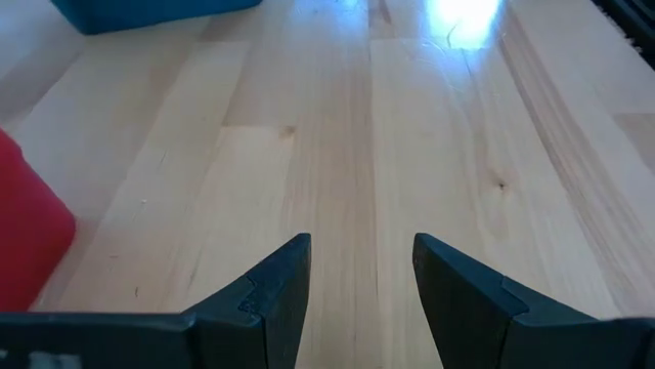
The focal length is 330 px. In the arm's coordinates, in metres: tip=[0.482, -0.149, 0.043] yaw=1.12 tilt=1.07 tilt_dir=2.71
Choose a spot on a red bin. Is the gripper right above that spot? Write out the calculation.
Red bin: at (37, 220)
Spot straight below the gripper: (357, 297)
Gap right in the image ~ -0.141 m
Gap up in the image ~ 0.026 m
Image right, in the arm's axes = (cos(yaw), sin(yaw)) = (cos(1.12), sin(1.12)) = (0.436, 0.900)
Image up, in the arm's axes = (-sin(yaw), cos(yaw)) = (-0.900, 0.436)
Move = gap right * image right + gap up * image up = -0.141 * (0.436, 0.900) + 0.026 * (-0.900, 0.436) = (-0.085, -0.116) m
Goal = tip + move = (0.482, -0.149) + (-0.085, -0.116) = (0.397, -0.265) m
Distance to move = sqrt((-0.085)**2 + (-0.116)**2) = 0.144 m
Lined up (within 0.02 m)? 0.144 >= 0.02, so no
